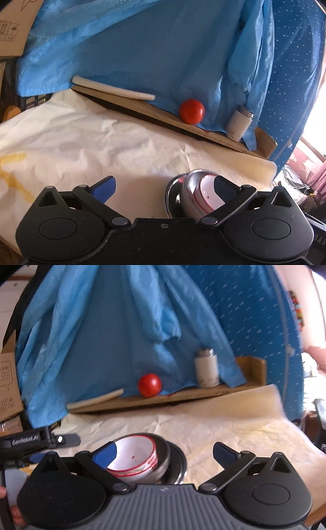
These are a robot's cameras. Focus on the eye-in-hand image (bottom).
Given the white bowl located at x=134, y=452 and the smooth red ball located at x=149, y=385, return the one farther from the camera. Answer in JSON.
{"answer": "smooth red ball"}
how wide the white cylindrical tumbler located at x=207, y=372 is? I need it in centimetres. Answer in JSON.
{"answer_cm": 6.8}
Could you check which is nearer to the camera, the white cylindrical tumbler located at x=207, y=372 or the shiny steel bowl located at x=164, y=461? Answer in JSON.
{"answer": "shiny steel bowl"}
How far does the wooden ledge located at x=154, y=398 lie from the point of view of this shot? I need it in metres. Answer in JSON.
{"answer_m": 0.435}
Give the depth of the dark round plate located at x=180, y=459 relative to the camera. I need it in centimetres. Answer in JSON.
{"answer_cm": 24.0}
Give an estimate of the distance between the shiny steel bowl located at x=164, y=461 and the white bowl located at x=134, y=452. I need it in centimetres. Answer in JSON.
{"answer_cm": 5.7}
